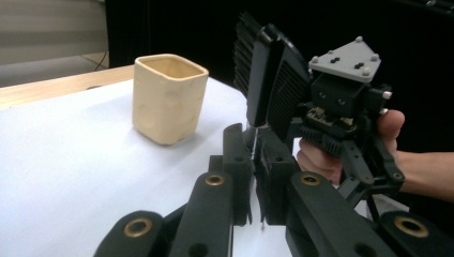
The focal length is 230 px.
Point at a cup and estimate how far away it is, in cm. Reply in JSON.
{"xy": [166, 120], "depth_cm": 31.2}
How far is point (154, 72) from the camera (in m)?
0.284
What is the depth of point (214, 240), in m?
0.049
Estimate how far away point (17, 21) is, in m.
1.132
